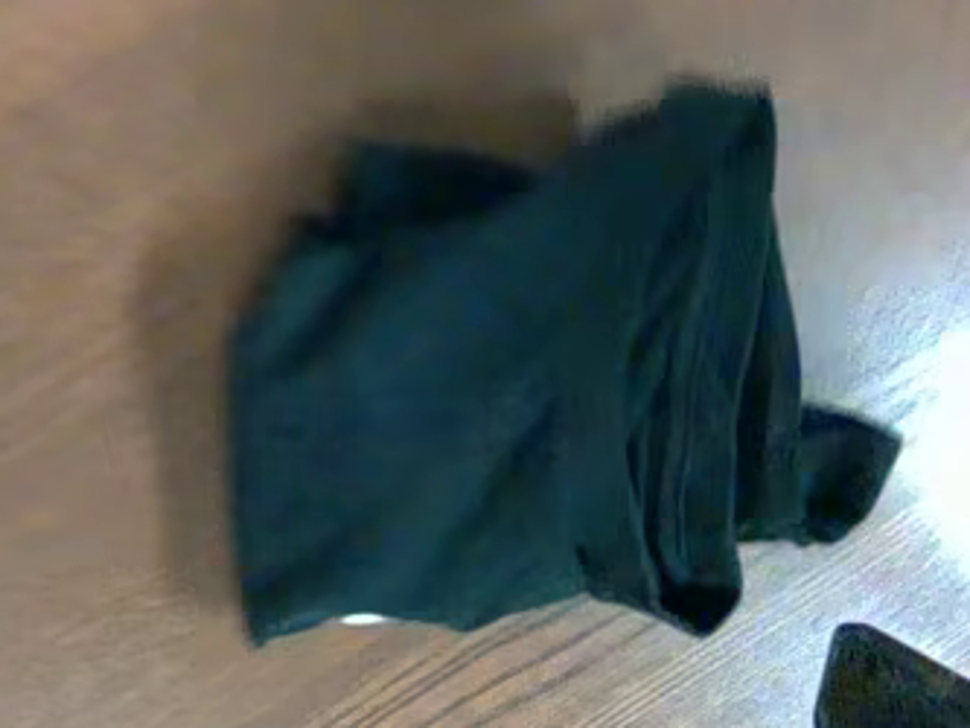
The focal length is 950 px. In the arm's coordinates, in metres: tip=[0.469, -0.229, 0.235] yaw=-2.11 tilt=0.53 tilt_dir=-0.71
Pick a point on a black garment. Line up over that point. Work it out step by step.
Black garment: pixel (528, 432)
Going straight down, the gripper lands at: (314, 490)
Gap right in the picture ≈ 0.072 m
Gap up in the picture ≈ 0.020 m
Picture right, in the arm's axes = (cos(yaw), sin(yaw)) = (cos(-2.11), sin(-2.11)) = (-0.513, -0.858)
Picture up, in the arm's axes = (-sin(yaw), cos(yaw)) = (0.858, -0.513)
Move = gap right * picture right + gap up * picture up = 0.072 * (-0.513, -0.858) + 0.020 * (0.858, -0.513) = (-0.020, -0.072) m
Target = tip + move = (0.469, -0.229) + (-0.020, -0.072) = (0.449, -0.301) m
Length of the move = sqrt((-0.020)^2 + (-0.072)^2) = 0.075 m
Lined up before moving (within 0.02 m)? 0.075 >= 0.02, so no
